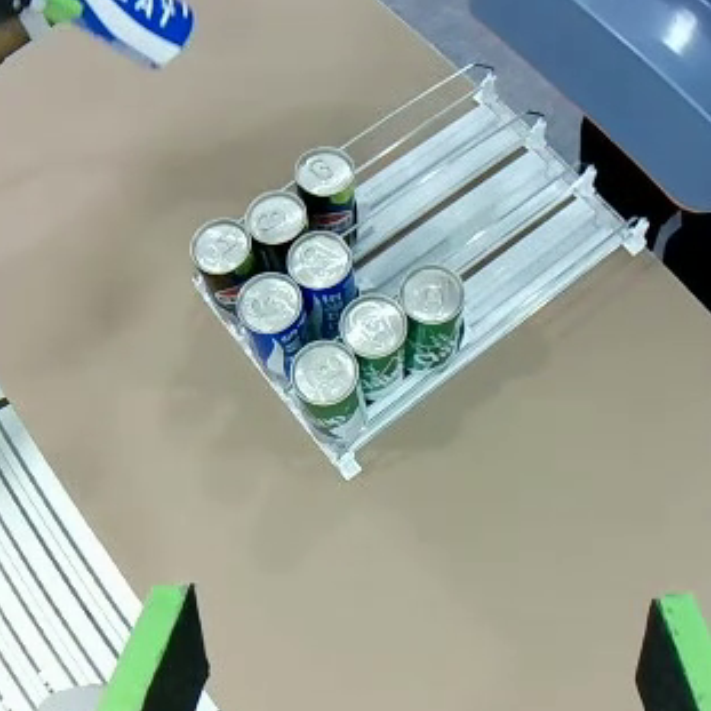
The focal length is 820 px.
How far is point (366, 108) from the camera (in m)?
0.855
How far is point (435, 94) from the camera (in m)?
0.860
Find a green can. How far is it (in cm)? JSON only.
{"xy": [325, 371], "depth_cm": 61.6}
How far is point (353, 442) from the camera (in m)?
0.735
